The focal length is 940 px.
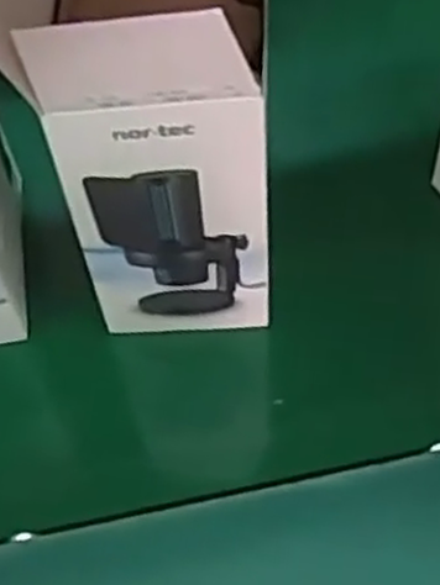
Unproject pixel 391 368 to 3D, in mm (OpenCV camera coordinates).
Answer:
(152, 68, 840)

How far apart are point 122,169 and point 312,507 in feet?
0.83

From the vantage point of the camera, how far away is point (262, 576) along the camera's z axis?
1.991ft

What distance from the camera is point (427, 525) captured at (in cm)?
59.4

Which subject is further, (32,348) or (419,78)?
(419,78)

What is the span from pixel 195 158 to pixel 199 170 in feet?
0.04

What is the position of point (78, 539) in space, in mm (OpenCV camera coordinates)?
(-93, 163, 602)

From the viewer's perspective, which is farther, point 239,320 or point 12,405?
point 12,405

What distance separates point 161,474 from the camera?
0.85m

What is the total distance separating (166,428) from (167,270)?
0.25 meters

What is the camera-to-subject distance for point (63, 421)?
0.81m

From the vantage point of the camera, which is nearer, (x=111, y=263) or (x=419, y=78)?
(x=111, y=263)

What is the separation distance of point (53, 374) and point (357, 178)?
32.6 cm

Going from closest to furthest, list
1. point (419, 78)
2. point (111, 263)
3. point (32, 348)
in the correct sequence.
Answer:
1. point (111, 263)
2. point (32, 348)
3. point (419, 78)

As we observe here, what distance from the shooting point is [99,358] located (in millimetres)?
775

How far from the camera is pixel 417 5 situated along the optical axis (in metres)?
0.82

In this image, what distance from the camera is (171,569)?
60.7cm

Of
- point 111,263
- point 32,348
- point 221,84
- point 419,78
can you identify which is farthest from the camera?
point 419,78

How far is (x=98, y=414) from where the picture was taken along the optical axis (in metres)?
0.81

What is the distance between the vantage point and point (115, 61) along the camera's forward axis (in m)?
0.45

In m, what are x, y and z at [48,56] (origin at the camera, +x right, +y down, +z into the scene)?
(-0.079, -0.108, 0.434)

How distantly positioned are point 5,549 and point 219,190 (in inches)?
10.61

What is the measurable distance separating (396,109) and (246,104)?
40.3 cm
